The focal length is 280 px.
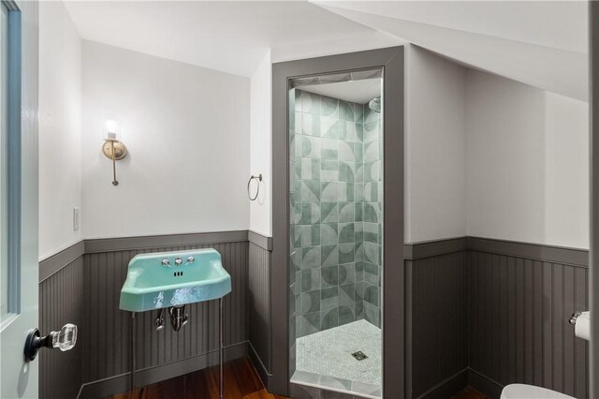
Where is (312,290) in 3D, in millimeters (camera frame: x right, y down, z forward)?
(120, 870, 2711)

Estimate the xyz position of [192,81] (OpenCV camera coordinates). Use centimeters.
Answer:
(-81, -89, 214)

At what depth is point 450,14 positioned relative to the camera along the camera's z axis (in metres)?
0.97

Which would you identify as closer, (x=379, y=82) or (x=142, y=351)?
(x=142, y=351)

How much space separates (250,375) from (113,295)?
1.11m

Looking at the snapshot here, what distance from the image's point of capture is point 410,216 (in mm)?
1680

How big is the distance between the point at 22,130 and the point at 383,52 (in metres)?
1.69

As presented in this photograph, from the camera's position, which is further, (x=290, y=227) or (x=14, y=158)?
(x=290, y=227)

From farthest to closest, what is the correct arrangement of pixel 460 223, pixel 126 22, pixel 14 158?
1. pixel 460 223
2. pixel 126 22
3. pixel 14 158

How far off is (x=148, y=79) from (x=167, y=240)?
1148mm

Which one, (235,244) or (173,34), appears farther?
(235,244)

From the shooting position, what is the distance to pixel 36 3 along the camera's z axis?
76 cm

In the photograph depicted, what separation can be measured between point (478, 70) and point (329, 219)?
1640mm

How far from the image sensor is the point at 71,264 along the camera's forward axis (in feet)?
5.28

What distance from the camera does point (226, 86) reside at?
2266 millimetres

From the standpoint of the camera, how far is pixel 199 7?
5.00ft

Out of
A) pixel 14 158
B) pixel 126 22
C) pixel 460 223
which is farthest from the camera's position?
pixel 460 223

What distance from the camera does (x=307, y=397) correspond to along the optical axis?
1.84m

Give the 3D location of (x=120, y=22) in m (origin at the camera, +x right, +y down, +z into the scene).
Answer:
(-1.04, -1.03, 1.65)

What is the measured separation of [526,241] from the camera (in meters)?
1.76

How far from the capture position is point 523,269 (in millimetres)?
1768

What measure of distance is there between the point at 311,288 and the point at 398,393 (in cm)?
117

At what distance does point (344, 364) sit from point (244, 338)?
82 centimetres
